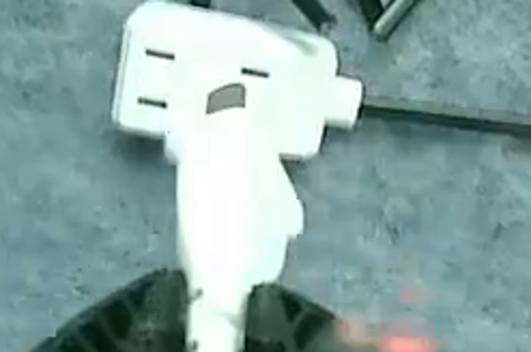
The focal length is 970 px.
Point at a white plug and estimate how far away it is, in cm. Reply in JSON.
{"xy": [179, 50], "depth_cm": 21.5}
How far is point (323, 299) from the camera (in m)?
0.246
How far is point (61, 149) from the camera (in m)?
0.243
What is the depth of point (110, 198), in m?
0.244
